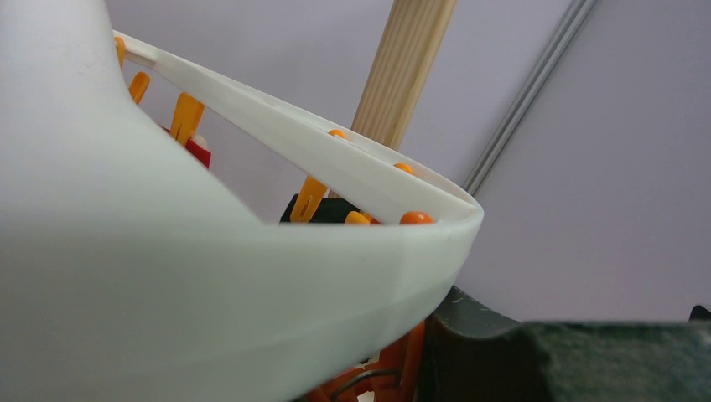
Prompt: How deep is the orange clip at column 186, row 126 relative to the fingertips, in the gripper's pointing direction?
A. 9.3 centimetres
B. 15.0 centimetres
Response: B.

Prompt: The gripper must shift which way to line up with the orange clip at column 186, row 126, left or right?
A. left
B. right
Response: A.

